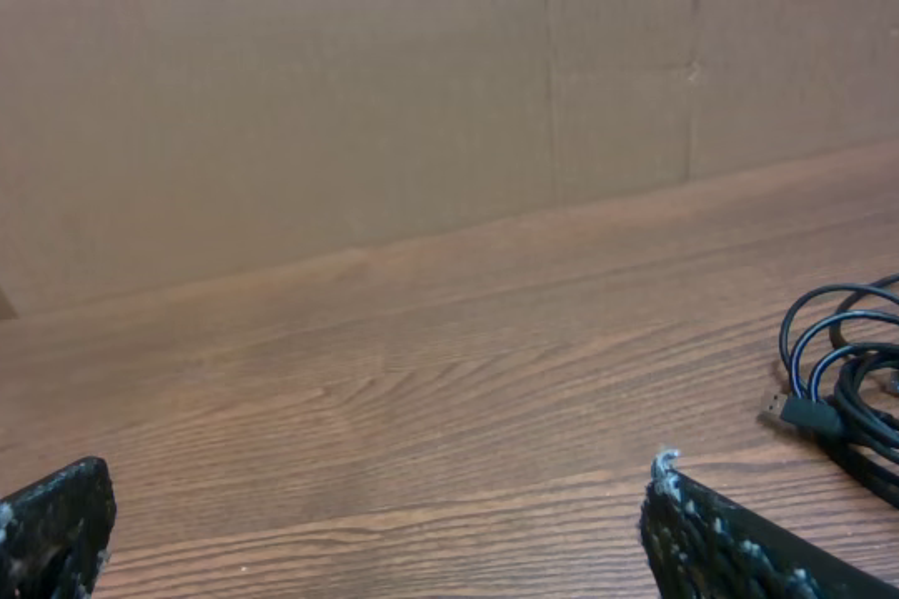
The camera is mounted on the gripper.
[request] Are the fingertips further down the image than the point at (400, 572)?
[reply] No.
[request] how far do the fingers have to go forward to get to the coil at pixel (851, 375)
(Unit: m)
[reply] Roughly 0.16m.
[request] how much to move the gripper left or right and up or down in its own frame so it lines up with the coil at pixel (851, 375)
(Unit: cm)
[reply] Right: 24cm; down: 8cm.
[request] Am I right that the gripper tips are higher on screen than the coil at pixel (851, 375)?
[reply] No.
